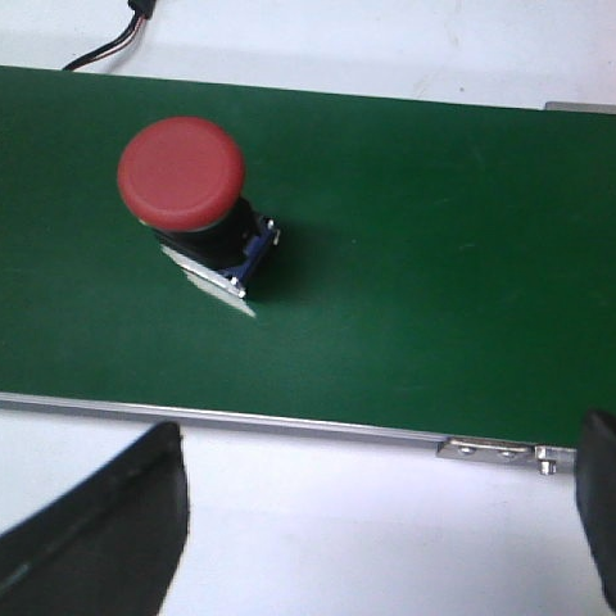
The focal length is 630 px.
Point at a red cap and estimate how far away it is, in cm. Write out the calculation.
Location: (181, 172)
Edges: (118, 173), (244, 173)
Apparent span = 244 - 118 = 126 px
Physical span ~ 3.6 cm
Depth = focal length * physical span / apparent span = 630 * 3.6 / 126 = 18.0 cm
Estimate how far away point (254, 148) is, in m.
0.28
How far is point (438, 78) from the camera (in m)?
0.38
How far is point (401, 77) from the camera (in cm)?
37.6
